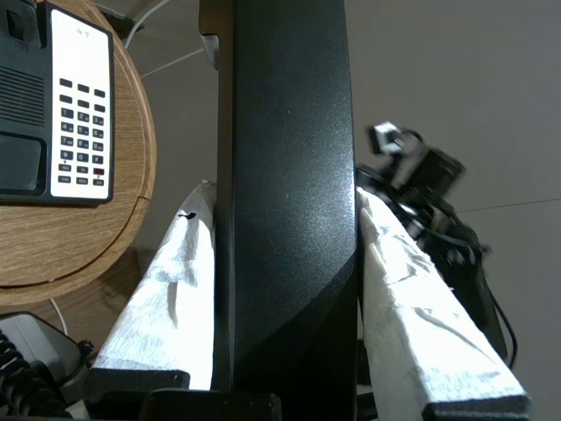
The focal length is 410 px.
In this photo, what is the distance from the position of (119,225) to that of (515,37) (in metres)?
0.742

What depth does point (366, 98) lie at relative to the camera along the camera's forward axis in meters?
0.883

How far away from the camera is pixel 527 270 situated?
0.766 metres

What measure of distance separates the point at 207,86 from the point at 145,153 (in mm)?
518

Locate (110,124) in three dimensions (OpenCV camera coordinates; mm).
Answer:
(-207, -104, 482)

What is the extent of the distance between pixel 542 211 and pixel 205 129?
76.3 cm

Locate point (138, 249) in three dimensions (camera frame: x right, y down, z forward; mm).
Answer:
(-443, 124, 1245)

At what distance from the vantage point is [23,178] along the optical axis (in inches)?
15.84

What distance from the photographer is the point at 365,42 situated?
875mm

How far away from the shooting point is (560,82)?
729 millimetres

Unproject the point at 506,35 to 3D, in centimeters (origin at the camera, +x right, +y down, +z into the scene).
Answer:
(39.9, -30.9, 76.1)

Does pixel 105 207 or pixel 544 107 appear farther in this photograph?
pixel 544 107

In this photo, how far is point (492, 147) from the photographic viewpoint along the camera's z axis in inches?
30.76

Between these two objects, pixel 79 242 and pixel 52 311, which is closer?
pixel 79 242

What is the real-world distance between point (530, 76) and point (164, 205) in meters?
0.906

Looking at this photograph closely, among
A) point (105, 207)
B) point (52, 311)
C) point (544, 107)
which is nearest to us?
point (105, 207)

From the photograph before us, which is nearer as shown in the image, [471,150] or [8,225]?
[8,225]

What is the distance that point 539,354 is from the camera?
0.764m

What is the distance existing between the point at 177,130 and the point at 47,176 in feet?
2.386

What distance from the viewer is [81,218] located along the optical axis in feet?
1.627

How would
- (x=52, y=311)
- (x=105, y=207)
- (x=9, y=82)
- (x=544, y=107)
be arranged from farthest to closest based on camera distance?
(x=52, y=311) → (x=544, y=107) → (x=105, y=207) → (x=9, y=82)

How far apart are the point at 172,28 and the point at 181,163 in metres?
0.367

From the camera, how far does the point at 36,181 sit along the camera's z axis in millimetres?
416
